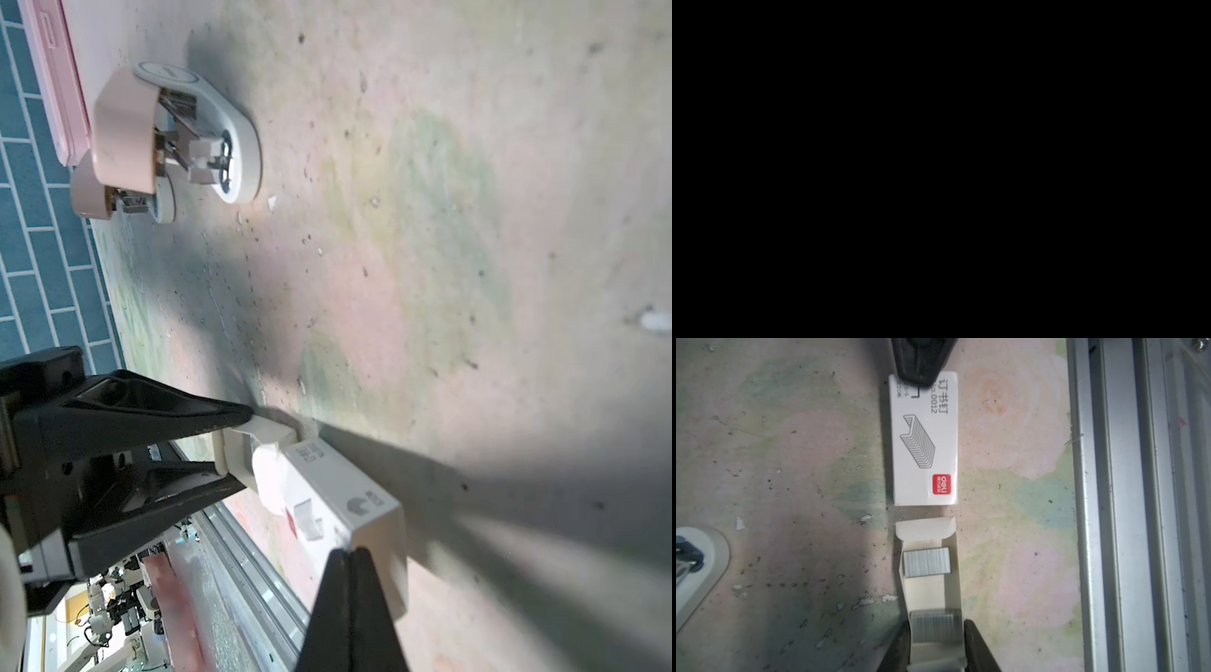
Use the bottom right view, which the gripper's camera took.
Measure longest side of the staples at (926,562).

2.2 centimeters

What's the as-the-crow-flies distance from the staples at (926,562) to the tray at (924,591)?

1.4 centimeters

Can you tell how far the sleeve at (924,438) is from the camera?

8.8 centimeters

